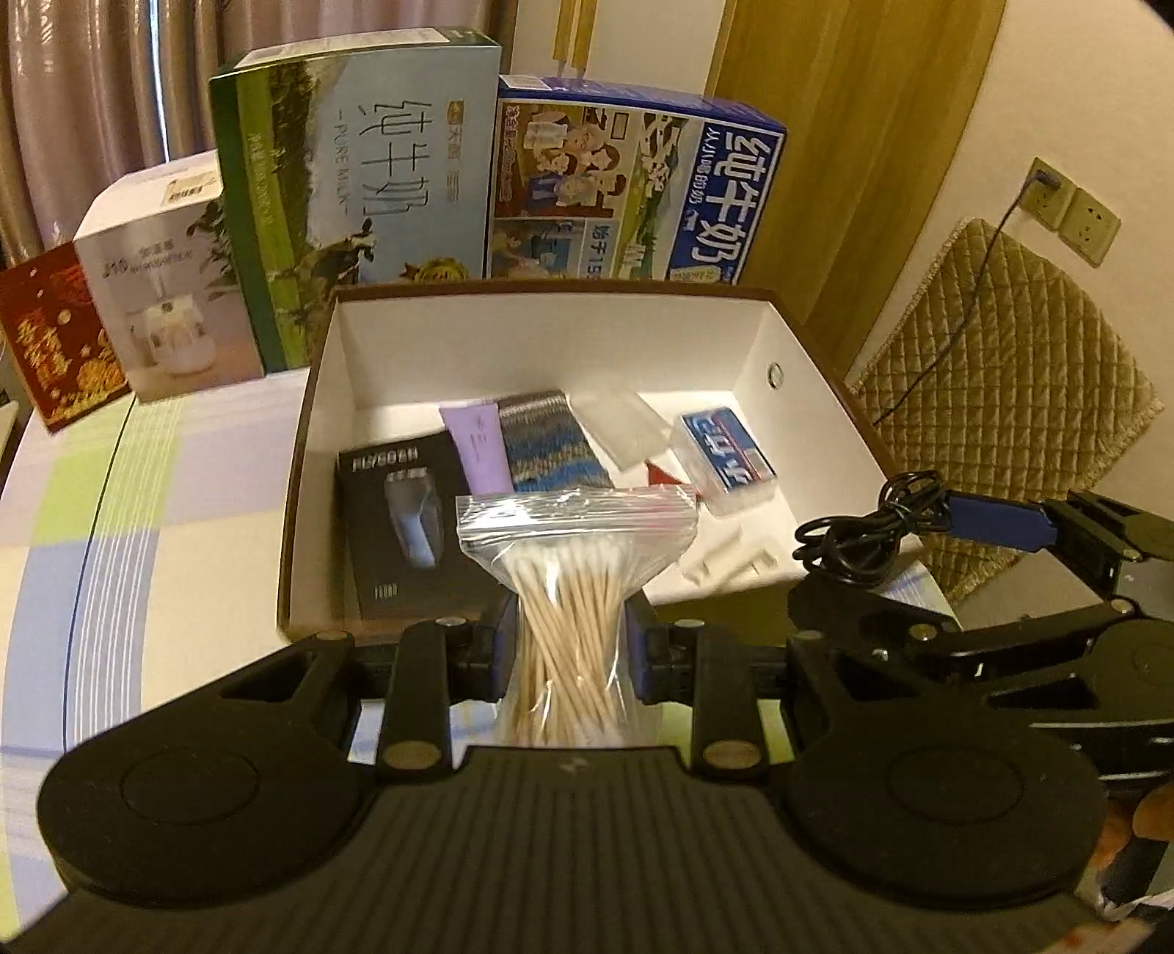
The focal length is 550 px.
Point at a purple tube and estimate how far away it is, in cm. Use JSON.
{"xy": [478, 448], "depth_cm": 36.5}
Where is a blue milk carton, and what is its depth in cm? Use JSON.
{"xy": [632, 199], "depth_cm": 45.8}
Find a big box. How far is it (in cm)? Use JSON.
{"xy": [544, 331], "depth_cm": 40.1}
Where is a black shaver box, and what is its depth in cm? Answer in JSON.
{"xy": [408, 522], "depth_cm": 31.2}
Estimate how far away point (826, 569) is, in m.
0.148
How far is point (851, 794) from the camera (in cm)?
4.8
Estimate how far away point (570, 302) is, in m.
0.385
